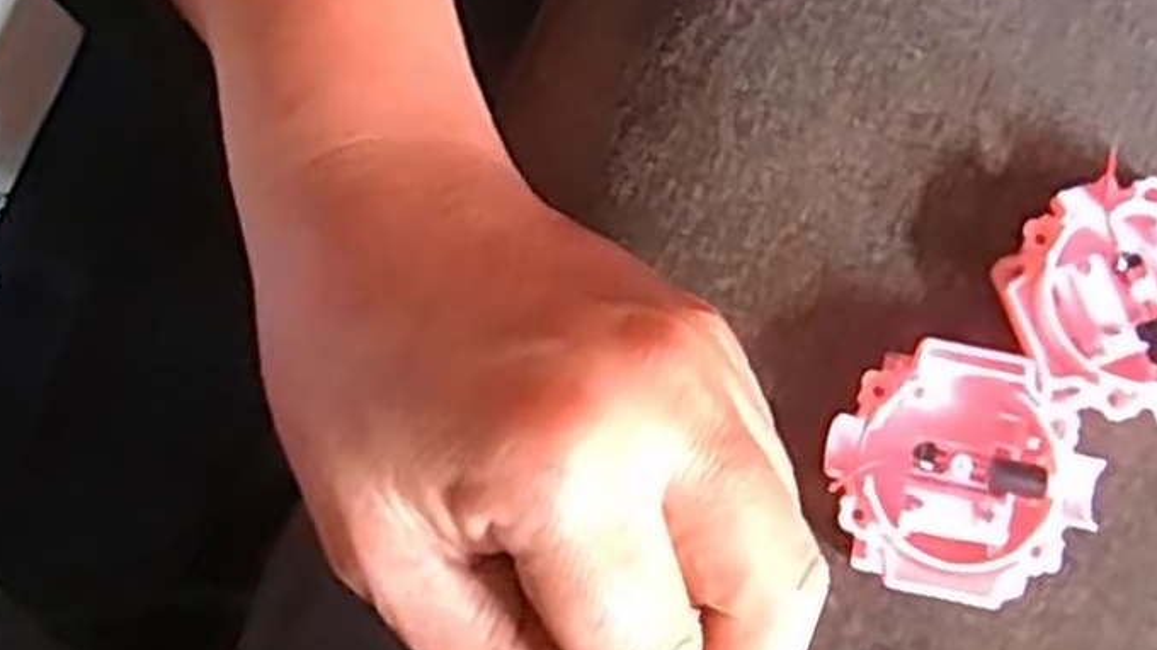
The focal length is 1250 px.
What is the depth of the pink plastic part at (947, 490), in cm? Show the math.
Edge pixels: (823, 469), (1104, 469)
Physical span ≈ 6.0 cm
Span in the image = 1104 − 823 = 281 px
Distance = focal length × physical span / span in the image = 1250 × 6.0 / 281 = 26.7 cm
